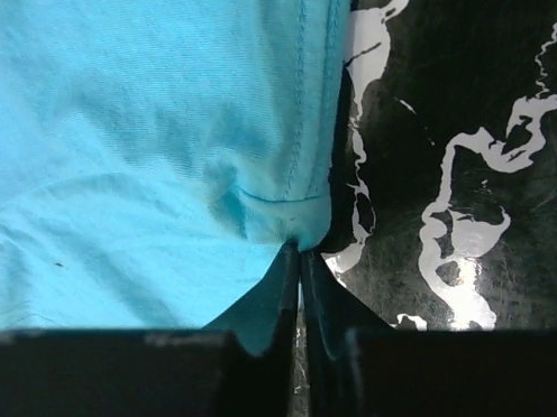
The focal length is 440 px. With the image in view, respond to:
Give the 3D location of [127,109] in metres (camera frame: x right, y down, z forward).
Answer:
(-0.046, -0.030, 0.136)

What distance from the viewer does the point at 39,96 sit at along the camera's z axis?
0.148 m

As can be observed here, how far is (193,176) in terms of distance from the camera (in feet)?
0.456

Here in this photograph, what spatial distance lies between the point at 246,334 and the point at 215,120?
0.069m

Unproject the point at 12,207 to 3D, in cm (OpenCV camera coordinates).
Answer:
(-11.1, 0.0, 19.0)

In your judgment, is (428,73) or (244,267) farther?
(244,267)

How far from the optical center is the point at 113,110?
0.138 meters

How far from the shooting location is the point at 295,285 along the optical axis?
11.1 centimetres

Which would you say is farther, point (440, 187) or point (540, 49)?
point (440, 187)

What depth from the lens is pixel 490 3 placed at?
0.088 meters

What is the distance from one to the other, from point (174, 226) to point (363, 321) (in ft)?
0.305

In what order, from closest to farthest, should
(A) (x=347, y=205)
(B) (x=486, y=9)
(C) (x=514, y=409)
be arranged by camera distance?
(C) (x=514, y=409) → (B) (x=486, y=9) → (A) (x=347, y=205)

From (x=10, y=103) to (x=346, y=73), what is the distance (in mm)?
119

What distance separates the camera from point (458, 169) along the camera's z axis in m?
0.113

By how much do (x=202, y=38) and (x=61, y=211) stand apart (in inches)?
4.01

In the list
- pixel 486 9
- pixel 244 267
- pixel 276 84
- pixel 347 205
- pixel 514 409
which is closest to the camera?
pixel 514 409

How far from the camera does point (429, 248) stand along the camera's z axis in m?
0.131

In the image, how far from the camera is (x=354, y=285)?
15.3 cm

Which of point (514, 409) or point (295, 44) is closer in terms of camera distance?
point (514, 409)

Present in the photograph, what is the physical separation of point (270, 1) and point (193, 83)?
0.033m

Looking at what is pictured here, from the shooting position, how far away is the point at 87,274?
19.9cm

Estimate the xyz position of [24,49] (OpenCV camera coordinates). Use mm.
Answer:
(-80, -50, 140)

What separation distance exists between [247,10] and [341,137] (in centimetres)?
4.1
